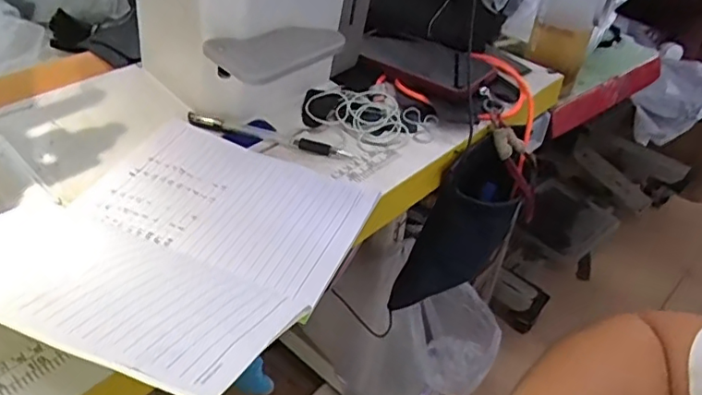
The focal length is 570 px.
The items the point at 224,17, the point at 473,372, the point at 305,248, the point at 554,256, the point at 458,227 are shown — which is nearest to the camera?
the point at 305,248

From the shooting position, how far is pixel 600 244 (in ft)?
4.46

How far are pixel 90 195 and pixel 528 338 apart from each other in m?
1.03

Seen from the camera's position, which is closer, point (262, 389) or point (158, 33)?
point (158, 33)

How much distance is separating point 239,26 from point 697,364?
40.1cm

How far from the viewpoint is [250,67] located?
17.78 inches

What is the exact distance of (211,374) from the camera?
0.28 meters

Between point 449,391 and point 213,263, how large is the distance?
0.52 meters

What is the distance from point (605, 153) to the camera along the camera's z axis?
1.40 m

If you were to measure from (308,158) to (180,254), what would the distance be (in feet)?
0.52

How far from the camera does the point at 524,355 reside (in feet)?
4.04

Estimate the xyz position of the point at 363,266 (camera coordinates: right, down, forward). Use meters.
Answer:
(0.017, 0.096, 0.802)

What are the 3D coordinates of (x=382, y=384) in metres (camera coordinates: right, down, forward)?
(0.053, 0.308, 0.944)

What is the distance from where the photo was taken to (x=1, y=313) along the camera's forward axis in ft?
0.95

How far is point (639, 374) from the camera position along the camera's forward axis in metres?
0.30

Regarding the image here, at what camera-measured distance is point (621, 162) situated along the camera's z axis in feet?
4.68

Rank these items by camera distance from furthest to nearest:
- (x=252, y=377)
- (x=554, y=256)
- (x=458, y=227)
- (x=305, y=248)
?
(x=554, y=256), (x=252, y=377), (x=458, y=227), (x=305, y=248)

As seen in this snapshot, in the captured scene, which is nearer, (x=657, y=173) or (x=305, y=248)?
(x=305, y=248)

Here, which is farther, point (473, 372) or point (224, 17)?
point (473, 372)

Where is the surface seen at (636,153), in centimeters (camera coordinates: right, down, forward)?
(70.4, -10.8, 141.0)

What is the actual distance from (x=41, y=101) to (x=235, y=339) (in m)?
0.34

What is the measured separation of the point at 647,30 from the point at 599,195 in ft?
1.70

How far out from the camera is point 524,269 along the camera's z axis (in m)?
1.33
